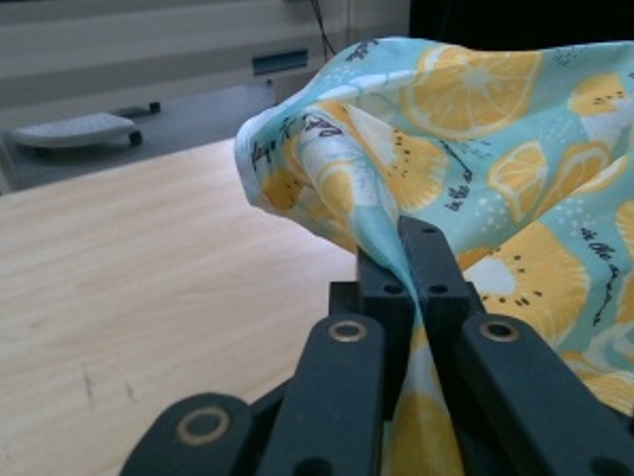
### Tell me the distance between the fabric near (556, 176) and the surface at (195, 338). I need it in cm.
24.7 cm

### The fabric near (556, 176) closer than the surface at (541, 231)?
no

### farther from camera: the surface at (336, 355) or the surface at (124, 13)?
the surface at (124, 13)

### In the actual world, the surface at (3, 212) is how far from the surface at (124, 13) in cm?
102.0 cm

### How far from the camera would you say the surface at (3, 212) is in cm?
45.2 cm

### From the camera, how far is the surface at (92, 425) in cm?
27.0 cm

### What's the depth to the surface at (195, 338) in cm?
32.0 cm

